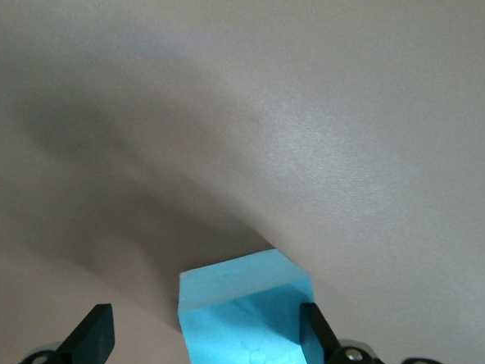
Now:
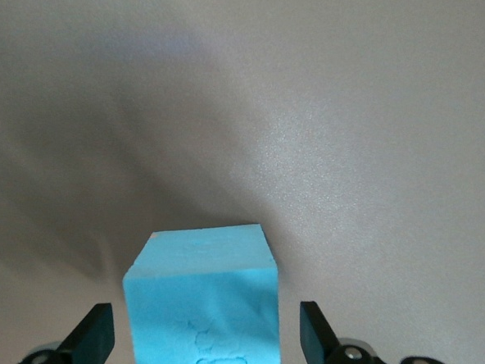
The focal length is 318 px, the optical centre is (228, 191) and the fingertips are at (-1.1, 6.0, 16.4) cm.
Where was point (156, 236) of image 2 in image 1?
[185, 275]
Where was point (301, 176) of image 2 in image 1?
[307, 189]
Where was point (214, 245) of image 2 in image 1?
[244, 272]
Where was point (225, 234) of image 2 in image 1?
[249, 262]
